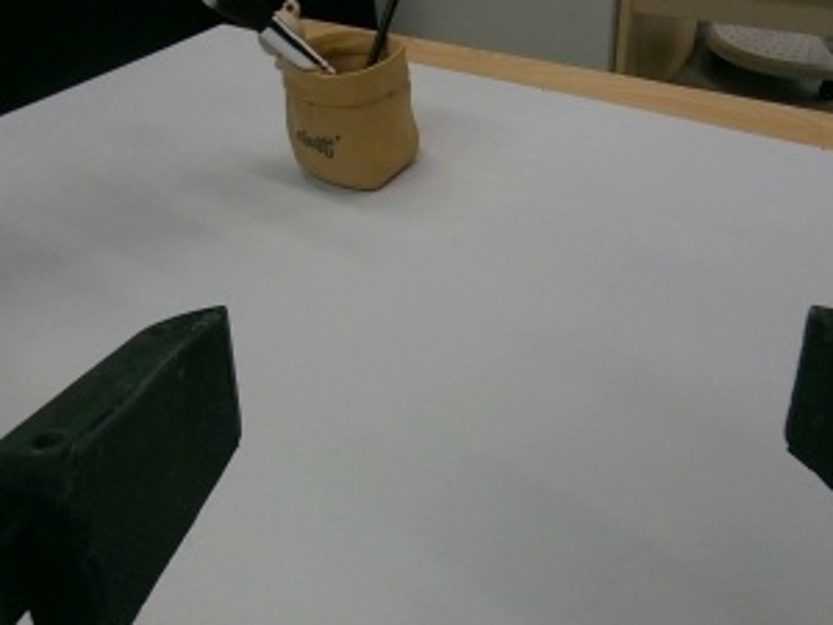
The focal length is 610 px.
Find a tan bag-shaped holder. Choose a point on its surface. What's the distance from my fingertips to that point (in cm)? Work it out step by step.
Where the fingertips would meet: pixel (504, 325), depth ≈ 11.2 cm
Tan bag-shaped holder: pixel (348, 109), depth ≈ 34.9 cm
Forward = object depth - fingertip depth = 34.9 - 11.2 = 23.7 cm
Right of the fingertips ≈ -7.2 cm
Down from the fingertips ≈ -11.1 cm
Distance = sqrt(forward^2 + right^2 + down^2) = sqrt(23.7^2 + (-7.2)^2 + (-11.1)^2) = 27.1 cm
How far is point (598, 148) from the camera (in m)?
0.403
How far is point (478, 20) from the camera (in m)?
1.581
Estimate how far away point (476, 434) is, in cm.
24.2
